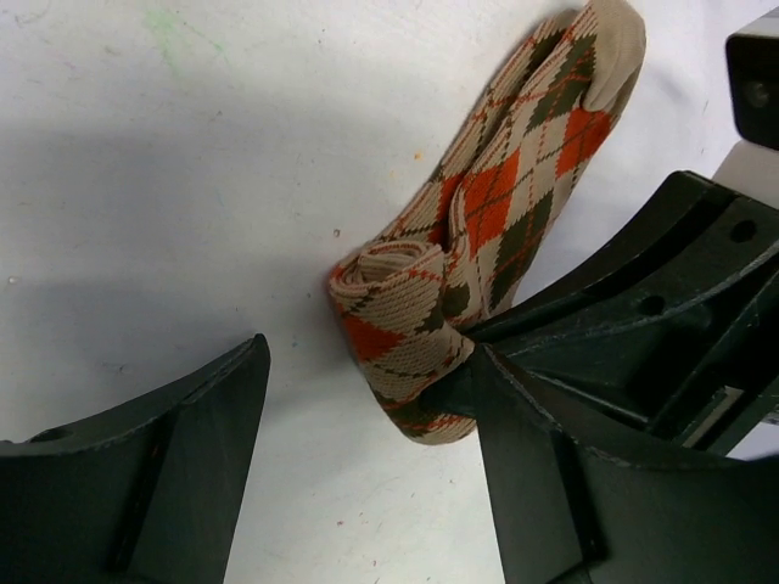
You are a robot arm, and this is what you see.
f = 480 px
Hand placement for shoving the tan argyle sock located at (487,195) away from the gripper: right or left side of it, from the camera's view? Left.
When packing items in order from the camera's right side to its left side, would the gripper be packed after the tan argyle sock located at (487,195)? Yes.
